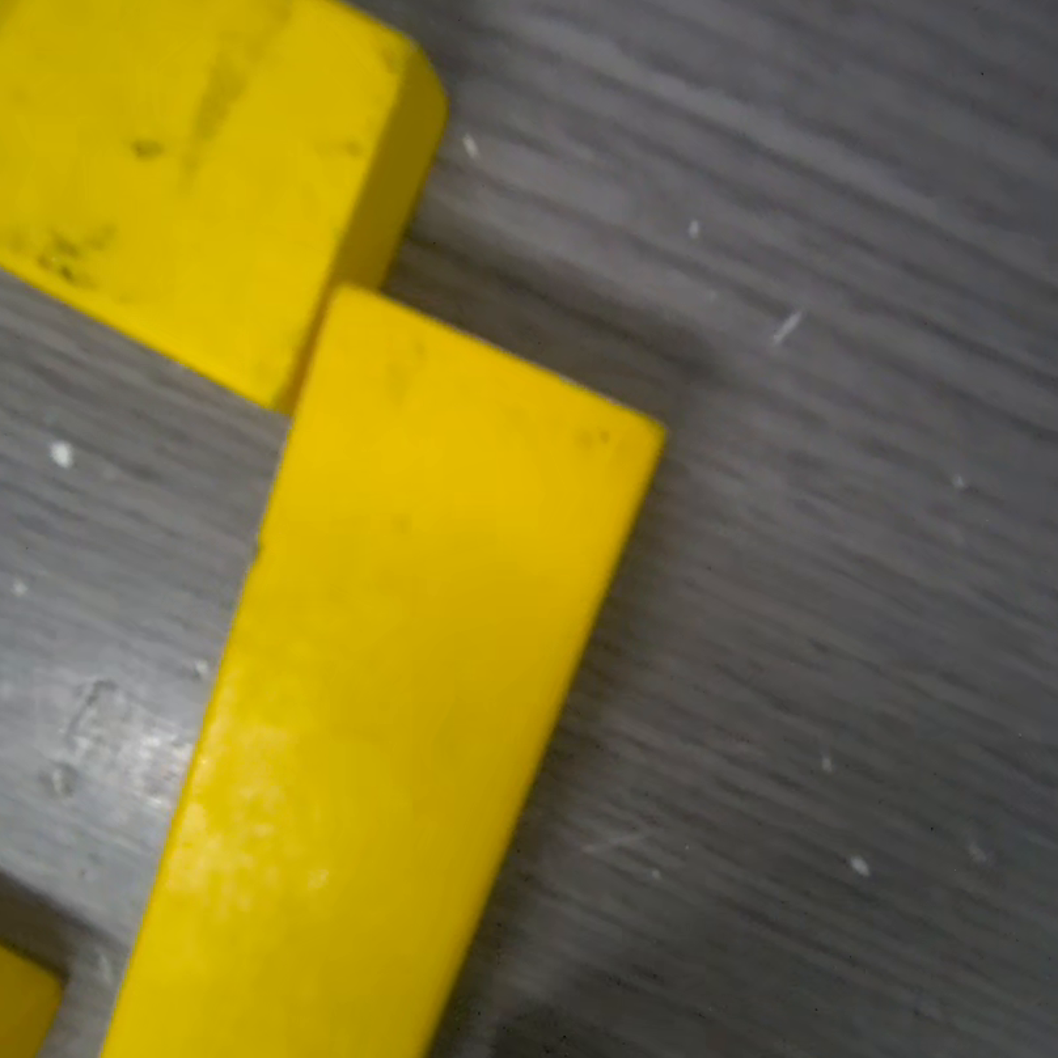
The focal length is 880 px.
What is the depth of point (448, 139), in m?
0.08
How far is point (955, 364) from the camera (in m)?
0.08
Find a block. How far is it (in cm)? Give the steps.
Pixel: (460, 479)
Edges: (197, 755), (495, 870)
Span in the image = sqrt((495 - 197)^2 + (870 - 755)^2) = 319 px
Actual span: about 2.9 cm
Distance = focal length * actual span / span in the image = 880 * 2.9 / 319 = 8.0 cm
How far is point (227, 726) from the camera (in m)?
0.08
